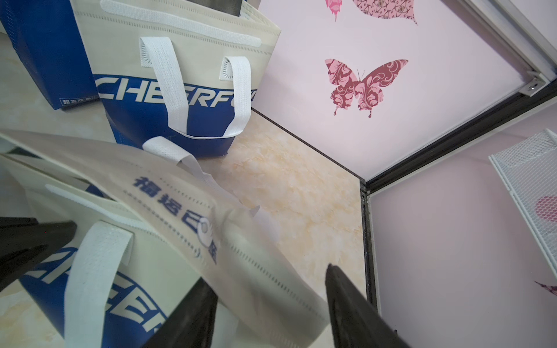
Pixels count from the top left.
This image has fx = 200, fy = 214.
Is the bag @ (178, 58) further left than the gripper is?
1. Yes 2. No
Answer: 1.
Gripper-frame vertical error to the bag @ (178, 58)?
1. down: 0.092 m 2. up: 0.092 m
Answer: 2.
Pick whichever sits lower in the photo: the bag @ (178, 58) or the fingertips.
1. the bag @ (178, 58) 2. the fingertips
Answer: 2.
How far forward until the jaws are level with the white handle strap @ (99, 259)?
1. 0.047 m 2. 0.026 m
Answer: 2.
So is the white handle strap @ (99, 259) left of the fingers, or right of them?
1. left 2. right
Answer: 1.
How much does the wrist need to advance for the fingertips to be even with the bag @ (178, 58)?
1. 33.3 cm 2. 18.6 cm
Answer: 2.
